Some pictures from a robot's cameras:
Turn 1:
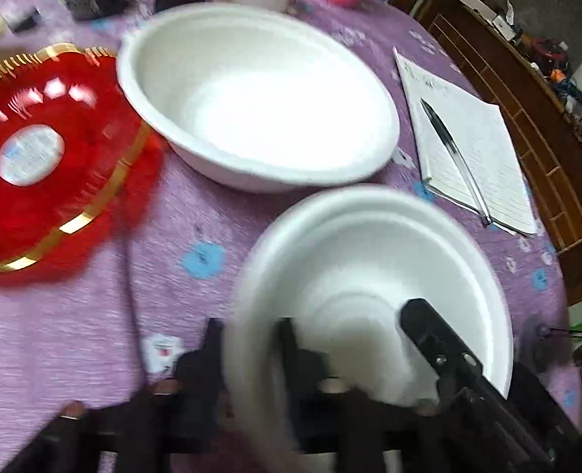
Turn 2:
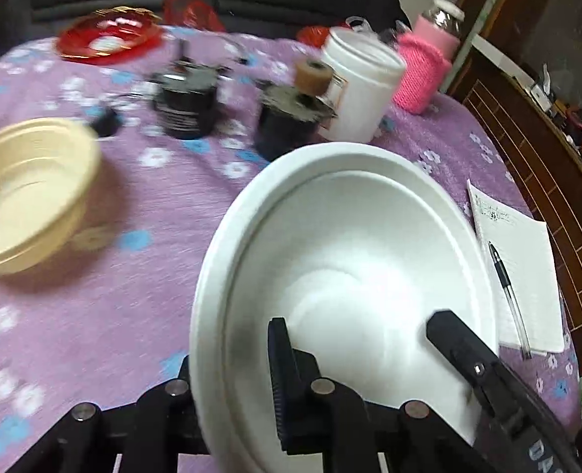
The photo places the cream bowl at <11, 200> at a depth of 17 cm.
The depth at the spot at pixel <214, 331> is 8 cm.
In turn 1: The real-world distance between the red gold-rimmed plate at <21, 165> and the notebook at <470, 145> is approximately 38 cm.
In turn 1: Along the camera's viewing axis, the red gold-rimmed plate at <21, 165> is 12 cm out.
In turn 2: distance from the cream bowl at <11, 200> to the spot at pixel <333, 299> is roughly 26 cm
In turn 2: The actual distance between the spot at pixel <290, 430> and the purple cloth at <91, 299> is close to 16 cm.
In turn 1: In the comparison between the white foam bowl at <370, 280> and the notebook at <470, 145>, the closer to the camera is the white foam bowl.
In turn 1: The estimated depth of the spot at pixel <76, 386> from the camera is 9 cm.
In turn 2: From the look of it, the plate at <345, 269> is 16 cm from the camera.
